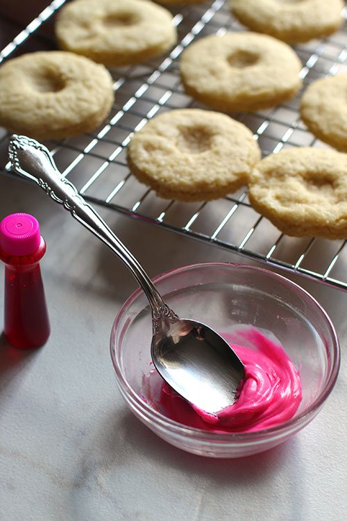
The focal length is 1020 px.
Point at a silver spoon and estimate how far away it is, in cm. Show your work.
Position in the image: (171, 333)
Opposite edges: (14, 135), (231, 403)
Size in pixels = √((231 - 14)² + (403 - 135)²) = 345 px
Actual size ≈ 14.0 cm
Distance = focal length · actual size / size in pixels = 1020 · 14.0 / 345 = 41.4 cm
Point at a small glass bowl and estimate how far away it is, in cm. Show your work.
Position in the image: (227, 312)
Opposite edges: (112, 356), (335, 337)
Size in pixels = √((335 - 112)² + (356 - 337)²) = 224 px
Actual size ≈ 9.3 cm
Distance = focal length · actual size / size in pixels = 1020 · 9.3 / 224 = 42.3 cm
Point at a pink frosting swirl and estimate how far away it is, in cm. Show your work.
Position in the image: (254, 394)
Opposite edges: (179, 422), (295, 369)
Size in pixels = √((295 - 179)² + (422 - 369)²) = 128 px
Actual size ≈ 5.0 cm
Distance = focal length · actual size / size in pixels = 1020 · 5.0 / 128 = 39.8 cm
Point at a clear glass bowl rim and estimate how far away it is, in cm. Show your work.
Position in the image: (243, 435)
Opposite edges: (118, 374), (339, 368)
Size in pixels = √((339 - 118)² + (374 - 368)²) = 221 px
Actual size ≈ 8.2 cm
Distance = focal length · actual size / size in pixels = 1020 · 8.2 / 221 = 37.8 cm
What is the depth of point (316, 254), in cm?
48.7
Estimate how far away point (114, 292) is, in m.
0.47
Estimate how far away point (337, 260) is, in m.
0.49
